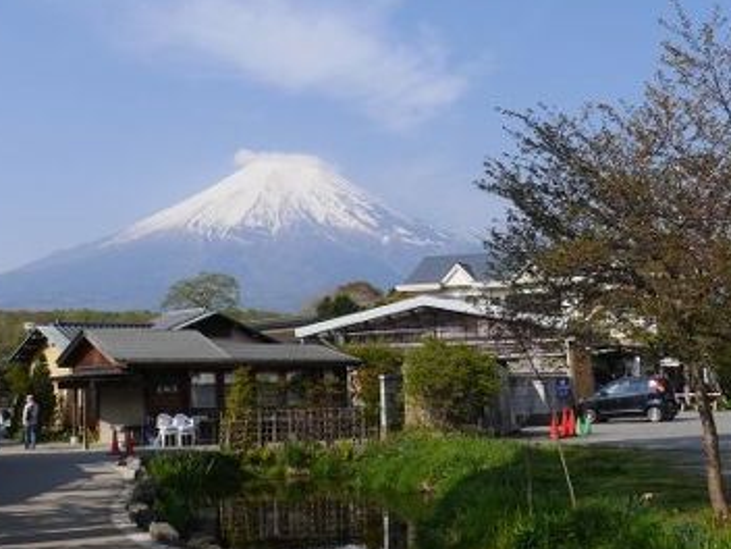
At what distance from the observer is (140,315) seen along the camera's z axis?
3025 inches

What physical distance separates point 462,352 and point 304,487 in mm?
8163

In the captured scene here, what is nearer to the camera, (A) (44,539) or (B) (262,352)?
(A) (44,539)

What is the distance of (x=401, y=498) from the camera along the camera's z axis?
21.4 meters

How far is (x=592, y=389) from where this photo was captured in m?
45.1

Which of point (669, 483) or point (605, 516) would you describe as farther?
point (669, 483)

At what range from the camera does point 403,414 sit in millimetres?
31743

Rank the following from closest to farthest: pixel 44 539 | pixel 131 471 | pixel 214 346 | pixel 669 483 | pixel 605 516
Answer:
1. pixel 605 516
2. pixel 44 539
3. pixel 669 483
4. pixel 131 471
5. pixel 214 346

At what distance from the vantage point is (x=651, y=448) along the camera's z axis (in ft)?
83.1

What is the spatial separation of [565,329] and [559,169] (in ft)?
6.24

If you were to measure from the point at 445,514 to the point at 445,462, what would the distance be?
21.1 feet

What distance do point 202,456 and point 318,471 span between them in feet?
10.3

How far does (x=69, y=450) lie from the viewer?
110 feet

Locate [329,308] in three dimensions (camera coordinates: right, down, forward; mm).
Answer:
(-2199, 2060, 70768)

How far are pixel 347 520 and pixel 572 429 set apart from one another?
14.7 metres

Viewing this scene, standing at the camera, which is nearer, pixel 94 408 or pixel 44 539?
pixel 44 539

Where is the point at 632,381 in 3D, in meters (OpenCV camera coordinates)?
(9.02, 3.62, 40.34)

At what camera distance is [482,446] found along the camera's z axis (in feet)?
70.0

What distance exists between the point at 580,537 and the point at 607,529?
27 cm

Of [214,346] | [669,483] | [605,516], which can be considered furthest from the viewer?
[214,346]

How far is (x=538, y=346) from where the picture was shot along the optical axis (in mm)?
14765

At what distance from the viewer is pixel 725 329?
12709 mm

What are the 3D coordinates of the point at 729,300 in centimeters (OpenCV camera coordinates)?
(379, 27, 1244)
